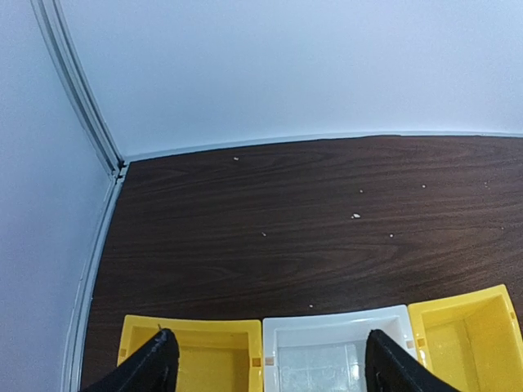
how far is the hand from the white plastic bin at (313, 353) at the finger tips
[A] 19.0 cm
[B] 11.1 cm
A
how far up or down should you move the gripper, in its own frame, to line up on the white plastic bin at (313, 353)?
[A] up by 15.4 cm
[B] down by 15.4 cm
B
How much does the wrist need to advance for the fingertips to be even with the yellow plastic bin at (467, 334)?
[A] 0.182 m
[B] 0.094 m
B
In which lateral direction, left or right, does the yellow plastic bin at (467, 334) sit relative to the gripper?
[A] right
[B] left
A
